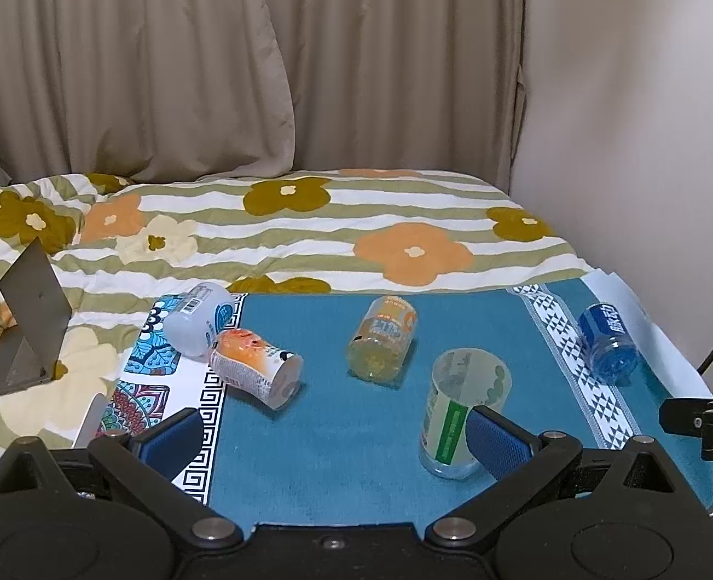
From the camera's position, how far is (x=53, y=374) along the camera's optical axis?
0.609 meters

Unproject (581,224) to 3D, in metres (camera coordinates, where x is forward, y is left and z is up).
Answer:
(1.187, -0.740, 0.224)

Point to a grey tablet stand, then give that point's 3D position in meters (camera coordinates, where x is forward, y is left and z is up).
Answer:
(23, 321), at (0.546, 0.591, -0.045)

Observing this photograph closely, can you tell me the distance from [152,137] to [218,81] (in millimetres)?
370

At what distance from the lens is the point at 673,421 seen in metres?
0.155

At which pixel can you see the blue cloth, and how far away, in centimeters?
(332, 447), 36.1 centimeters

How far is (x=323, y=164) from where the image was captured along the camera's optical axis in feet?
5.175

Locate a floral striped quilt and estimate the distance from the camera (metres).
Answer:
(288, 234), 1.061 metres

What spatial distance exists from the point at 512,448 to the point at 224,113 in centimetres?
150.2

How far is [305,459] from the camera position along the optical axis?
34.8 cm

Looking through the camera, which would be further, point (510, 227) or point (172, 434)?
point (510, 227)

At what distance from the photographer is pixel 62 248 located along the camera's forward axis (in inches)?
39.97

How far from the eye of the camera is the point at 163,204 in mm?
1176

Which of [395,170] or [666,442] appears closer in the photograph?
[666,442]

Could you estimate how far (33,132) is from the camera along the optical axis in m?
1.173

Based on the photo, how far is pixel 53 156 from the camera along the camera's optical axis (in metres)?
1.247

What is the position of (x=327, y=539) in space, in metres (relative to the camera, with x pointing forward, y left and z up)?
(0.057, 0.004, -0.040)

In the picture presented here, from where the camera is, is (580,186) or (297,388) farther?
(580,186)

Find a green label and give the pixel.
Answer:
(458, 414)

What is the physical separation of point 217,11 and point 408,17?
682mm

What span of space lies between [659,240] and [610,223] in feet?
0.671
